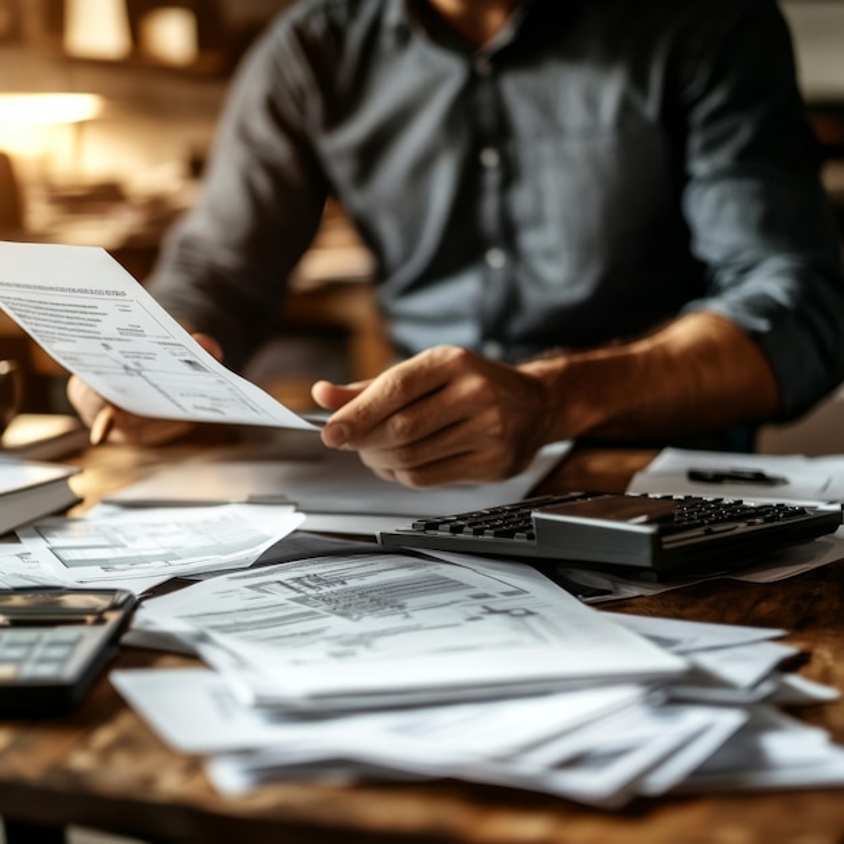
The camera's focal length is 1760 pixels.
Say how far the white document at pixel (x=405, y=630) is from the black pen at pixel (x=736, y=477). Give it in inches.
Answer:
~14.7 in
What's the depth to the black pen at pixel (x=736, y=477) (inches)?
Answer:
~46.2 in
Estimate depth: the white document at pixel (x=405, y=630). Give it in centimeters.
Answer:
~87.9 cm
